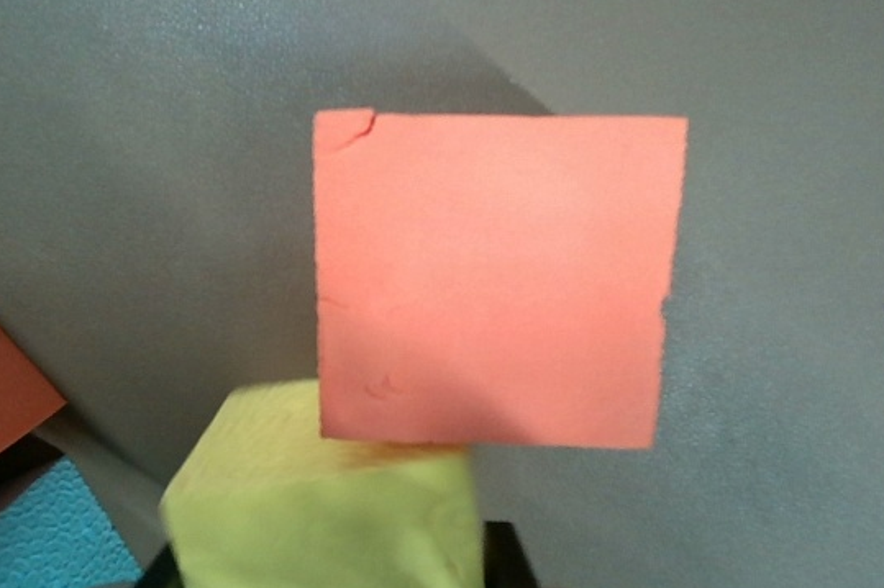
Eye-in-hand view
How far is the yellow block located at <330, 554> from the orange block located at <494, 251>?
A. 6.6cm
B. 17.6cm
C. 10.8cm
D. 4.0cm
A
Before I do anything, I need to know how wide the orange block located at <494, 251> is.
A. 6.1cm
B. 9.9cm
A
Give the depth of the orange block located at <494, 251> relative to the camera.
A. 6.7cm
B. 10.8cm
B
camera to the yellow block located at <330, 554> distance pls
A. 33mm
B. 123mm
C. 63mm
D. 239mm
B
